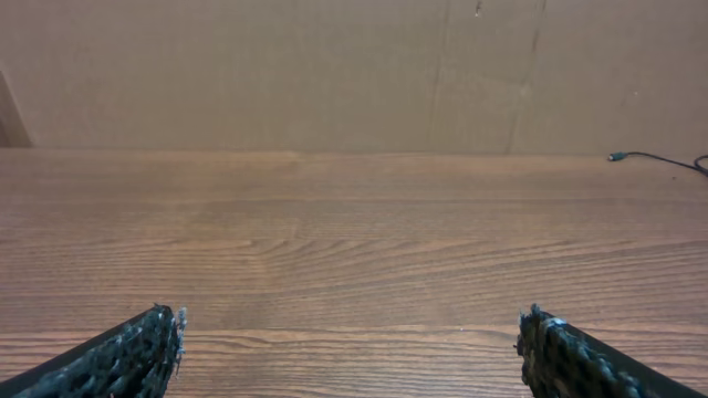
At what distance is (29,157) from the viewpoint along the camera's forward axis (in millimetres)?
562

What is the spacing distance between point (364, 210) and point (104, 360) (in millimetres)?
393

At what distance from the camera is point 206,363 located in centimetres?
26.6

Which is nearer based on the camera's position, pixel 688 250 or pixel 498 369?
pixel 498 369

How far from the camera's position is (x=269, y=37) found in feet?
1.732

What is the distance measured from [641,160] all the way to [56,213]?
88.7 cm

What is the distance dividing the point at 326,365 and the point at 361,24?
0.461 m

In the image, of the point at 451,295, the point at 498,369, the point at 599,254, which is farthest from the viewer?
the point at 599,254

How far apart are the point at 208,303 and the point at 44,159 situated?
0.457 meters

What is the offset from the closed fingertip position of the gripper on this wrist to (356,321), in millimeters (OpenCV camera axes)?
(1, 70, 211)

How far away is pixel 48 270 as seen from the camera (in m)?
0.345

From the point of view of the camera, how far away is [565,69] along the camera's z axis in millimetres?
572

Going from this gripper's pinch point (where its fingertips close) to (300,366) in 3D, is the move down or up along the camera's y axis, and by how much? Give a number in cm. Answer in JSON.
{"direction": "down", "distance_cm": 9.1}

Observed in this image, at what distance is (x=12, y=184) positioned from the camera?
1.602 feet

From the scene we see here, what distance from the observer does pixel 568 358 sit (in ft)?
0.257

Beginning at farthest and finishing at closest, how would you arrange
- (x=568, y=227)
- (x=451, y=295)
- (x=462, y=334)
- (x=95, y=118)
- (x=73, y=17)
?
(x=95, y=118)
(x=73, y=17)
(x=568, y=227)
(x=451, y=295)
(x=462, y=334)

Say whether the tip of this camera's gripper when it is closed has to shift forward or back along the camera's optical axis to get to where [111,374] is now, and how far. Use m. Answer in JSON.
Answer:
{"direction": "back", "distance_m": 0.024}

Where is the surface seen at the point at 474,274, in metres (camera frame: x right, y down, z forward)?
(0.118, 0.076, 0.361)

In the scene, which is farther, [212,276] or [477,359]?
[212,276]

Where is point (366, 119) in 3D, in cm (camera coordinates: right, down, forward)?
(1.7, -13.2, 59.8)

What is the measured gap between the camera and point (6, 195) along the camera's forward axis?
1.516ft

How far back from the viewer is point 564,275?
362mm

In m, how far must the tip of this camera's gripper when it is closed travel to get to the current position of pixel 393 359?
0.202

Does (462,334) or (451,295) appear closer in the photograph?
(462,334)

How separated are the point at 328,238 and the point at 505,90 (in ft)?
1.301

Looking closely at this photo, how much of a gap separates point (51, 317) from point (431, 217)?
388 mm

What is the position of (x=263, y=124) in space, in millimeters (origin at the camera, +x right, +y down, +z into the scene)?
(-152, -124, 593)
